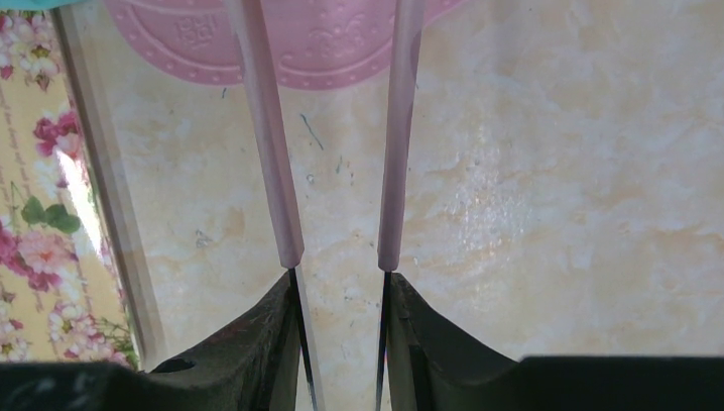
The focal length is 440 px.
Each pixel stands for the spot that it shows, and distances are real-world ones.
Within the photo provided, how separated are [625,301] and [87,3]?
1.226 ft

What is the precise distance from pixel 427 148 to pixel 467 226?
0.181 ft

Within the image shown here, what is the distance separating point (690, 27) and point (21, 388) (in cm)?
31.3

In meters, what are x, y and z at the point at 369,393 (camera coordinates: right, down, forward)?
(0.005, 0.133, 0.304)

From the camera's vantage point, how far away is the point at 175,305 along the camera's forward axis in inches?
11.51

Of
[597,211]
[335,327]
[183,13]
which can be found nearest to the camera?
[183,13]

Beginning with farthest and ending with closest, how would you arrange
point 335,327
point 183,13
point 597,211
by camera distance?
point 335,327, point 597,211, point 183,13

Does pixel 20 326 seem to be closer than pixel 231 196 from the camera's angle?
No

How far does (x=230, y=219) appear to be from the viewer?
27.6 centimetres

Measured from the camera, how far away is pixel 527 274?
0.278 m

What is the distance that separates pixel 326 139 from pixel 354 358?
0.150m

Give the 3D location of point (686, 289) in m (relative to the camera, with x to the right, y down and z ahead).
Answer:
(0.208, 0.054, 0.277)

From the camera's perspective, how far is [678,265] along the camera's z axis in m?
0.273

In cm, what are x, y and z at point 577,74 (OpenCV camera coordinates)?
(12.2, -7.4, 24.8)

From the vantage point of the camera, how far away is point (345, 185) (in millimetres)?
269

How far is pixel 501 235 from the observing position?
27.3cm

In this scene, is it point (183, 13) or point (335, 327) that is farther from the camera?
point (335, 327)

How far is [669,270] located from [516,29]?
17.9 centimetres

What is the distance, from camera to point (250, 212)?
0.275 meters

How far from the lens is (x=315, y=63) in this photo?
0.811 ft

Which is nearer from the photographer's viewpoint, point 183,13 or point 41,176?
point 183,13

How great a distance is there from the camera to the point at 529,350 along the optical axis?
291mm

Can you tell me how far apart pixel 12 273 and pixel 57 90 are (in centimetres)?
12.8
